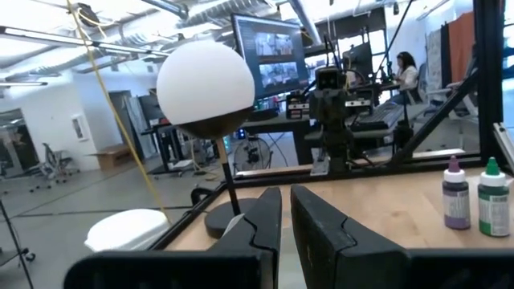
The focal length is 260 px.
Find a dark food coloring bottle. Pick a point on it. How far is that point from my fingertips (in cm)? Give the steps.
Where the fingertips would meet: at (283, 193), depth ≈ 11.0 cm
Dark food coloring bottle: at (455, 187), depth ≈ 40.6 cm
Forward = object depth − fingertip depth = 40.6 − 11.0 = 29.6 cm
Right of the fingertips ≈ 30.0 cm
Down from the fingertips ≈ 4.4 cm
Distance = √(forward² + right² + down²) = √(29.6² + 30.0² + 4.4²) = 42.4 cm
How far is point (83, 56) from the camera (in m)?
5.361
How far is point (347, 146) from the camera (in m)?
0.728
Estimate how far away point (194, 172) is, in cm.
445.6
